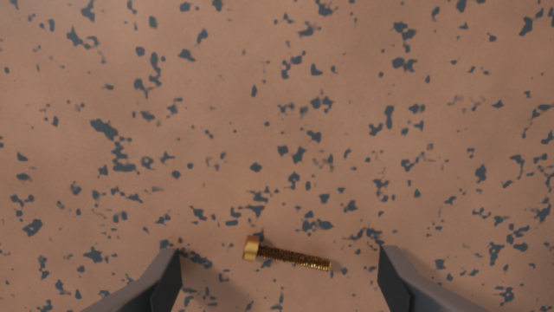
<question>Which is nearer to us in this shot, the surface at (164, 3) or the surface at (239, 244)?</question>
<answer>surface at (164, 3)</answer>
<question>Which is nearer to us in this shot, the bolt at (282, 255) or the surface at (177, 5)?</question>
<answer>surface at (177, 5)</answer>
<question>Which is nearer to us in this shot, the surface at (89, 265) or the surface at (121, 87)?</question>
<answer>surface at (121, 87)</answer>
<question>Estimate depth: the surface at (317, 50). Measure in centimeters.</question>
<answer>14</answer>
<question>How far is the surface at (500, 86) from where the picture was taken, in centimeters?</question>
<answer>14</answer>
